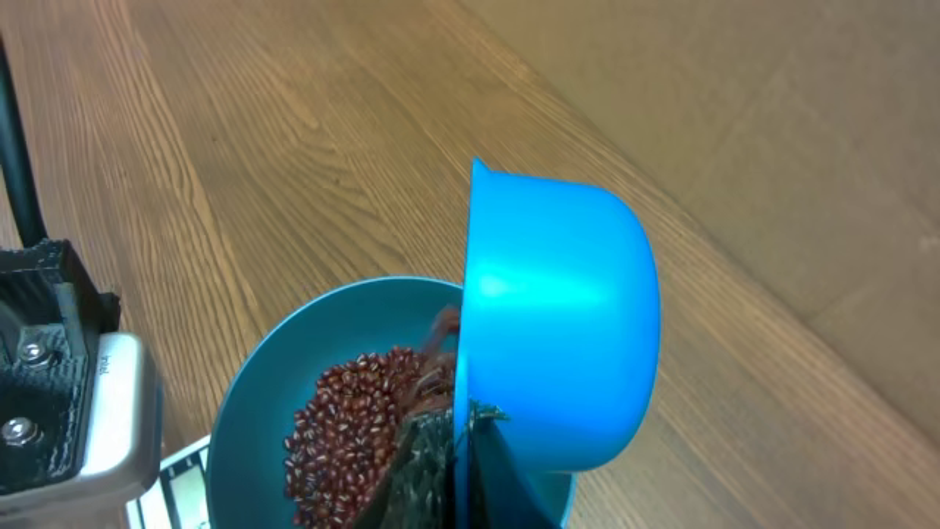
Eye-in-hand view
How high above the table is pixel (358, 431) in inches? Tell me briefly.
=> Its height is 2.1 inches.
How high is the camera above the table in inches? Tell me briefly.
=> It's 13.0 inches up.
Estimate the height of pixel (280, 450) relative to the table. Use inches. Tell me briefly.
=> Its height is 2.0 inches.
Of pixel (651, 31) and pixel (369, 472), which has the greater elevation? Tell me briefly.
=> It's pixel (651, 31).
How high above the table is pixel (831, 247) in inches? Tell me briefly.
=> Its height is 2.6 inches.
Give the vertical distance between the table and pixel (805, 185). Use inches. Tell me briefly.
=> It's 3.6 inches up.
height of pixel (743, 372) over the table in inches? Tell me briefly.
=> It's 0.0 inches up.
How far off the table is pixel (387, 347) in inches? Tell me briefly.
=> It's 2.1 inches up.
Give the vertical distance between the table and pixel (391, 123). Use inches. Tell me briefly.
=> It's 0.0 inches up.
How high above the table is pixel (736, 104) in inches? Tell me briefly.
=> It's 4.3 inches up.
